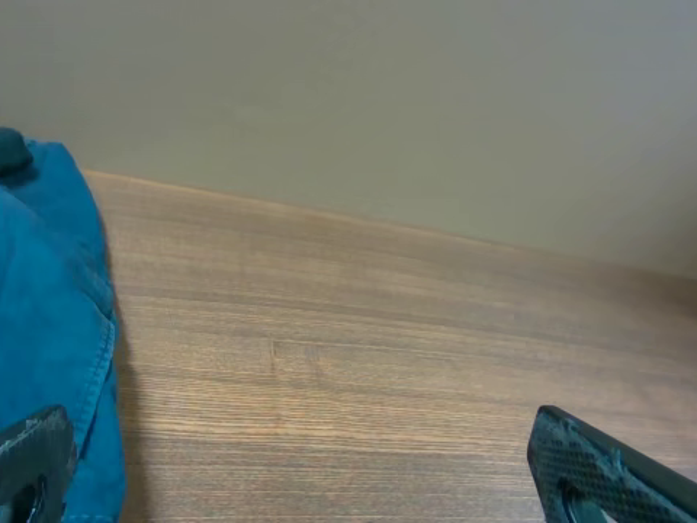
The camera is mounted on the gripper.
**Question:** How far away does the spot at 244,34 sit from the point where this was shot, in millimeters?
**Answer:** Approximately 502 millimeters.

**Question:** Range to the spot at 44,488, in millimeters?
**Answer:** About 80 millimeters.

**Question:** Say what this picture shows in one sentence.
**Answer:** A gripper's view of a mostly bare wood-grain surface against a plain wall, with stitched blue fabric at the left edge.

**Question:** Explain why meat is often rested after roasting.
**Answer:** Resting lets the juices settle back through the meat so that less runs out when it is sliced.

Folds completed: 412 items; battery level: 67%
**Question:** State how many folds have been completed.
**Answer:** 412 items have been folded.

**Question:** Tell me whether the spot at 378,201 is closer to the camera than the dark blue garment at 44,291.
**Answer:** no

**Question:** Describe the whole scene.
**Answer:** A wood-grain surface stretches across the view and meets a plain greyish wall behind it. A piece of blue fabric with visible stitching sits at the left edge, with something dark on top of it. Dark gripper fingers show in the lower corners.

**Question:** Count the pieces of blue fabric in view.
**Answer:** Just one.

